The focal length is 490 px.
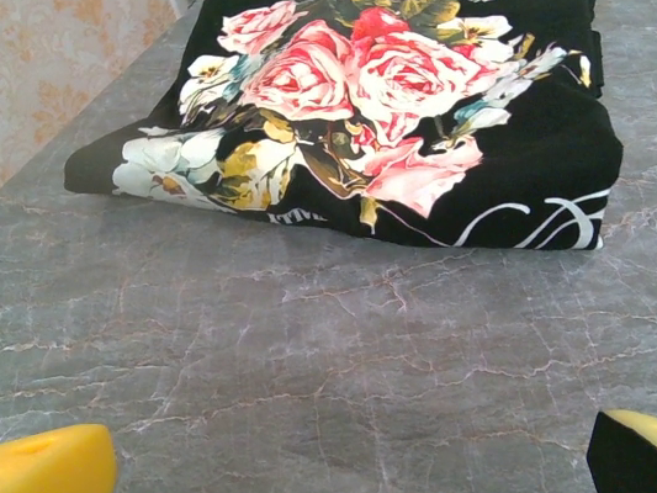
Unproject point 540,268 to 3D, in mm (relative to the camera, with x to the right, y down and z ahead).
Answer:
(88, 9, 197)

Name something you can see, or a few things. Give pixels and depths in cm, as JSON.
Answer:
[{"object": "t-shirt", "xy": [375, 97], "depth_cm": 23.6}]

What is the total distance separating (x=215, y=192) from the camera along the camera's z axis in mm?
209

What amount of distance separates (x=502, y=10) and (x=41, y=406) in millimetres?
298

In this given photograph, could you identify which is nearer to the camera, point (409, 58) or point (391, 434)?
point (391, 434)

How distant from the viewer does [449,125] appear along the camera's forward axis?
22.3 cm

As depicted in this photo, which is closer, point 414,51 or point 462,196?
point 462,196

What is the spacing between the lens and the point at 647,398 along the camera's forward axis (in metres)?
0.158

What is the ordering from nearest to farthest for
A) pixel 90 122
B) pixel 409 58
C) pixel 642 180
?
1. pixel 642 180
2. pixel 409 58
3. pixel 90 122

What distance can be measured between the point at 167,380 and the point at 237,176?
84mm

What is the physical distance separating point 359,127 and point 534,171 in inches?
3.29

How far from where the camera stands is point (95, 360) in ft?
0.630

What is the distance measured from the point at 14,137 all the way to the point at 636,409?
1.264 feet

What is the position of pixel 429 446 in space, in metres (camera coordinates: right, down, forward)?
(0.033, 0.066, 0.156)

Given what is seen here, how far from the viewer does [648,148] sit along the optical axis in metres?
0.237

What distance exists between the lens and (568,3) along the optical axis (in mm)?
254

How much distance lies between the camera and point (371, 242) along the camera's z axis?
0.216m

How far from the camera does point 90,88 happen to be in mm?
388
